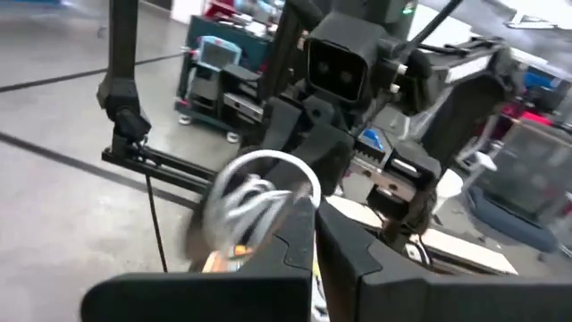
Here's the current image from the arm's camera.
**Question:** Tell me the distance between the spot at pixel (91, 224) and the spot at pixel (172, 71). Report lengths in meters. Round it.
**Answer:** approximately 2.6 m

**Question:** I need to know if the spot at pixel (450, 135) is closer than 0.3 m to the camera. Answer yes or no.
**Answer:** no

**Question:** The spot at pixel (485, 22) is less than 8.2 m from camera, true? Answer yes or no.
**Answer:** yes

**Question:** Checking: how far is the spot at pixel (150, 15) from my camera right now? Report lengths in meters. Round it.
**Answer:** approximately 5.2 m

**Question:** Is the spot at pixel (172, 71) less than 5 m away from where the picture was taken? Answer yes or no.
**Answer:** yes

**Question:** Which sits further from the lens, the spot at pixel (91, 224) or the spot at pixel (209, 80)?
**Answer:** the spot at pixel (209, 80)

